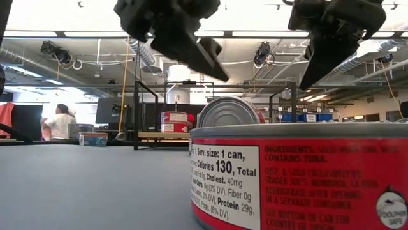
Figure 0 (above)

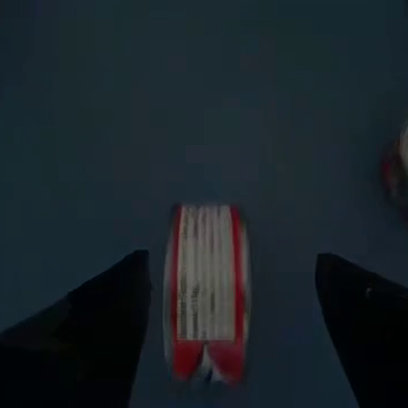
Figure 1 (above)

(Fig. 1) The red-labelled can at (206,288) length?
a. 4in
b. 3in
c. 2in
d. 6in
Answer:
b
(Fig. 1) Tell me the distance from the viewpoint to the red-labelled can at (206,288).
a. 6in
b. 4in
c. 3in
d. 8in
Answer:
a
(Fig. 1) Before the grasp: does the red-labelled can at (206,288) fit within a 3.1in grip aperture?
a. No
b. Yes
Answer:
b
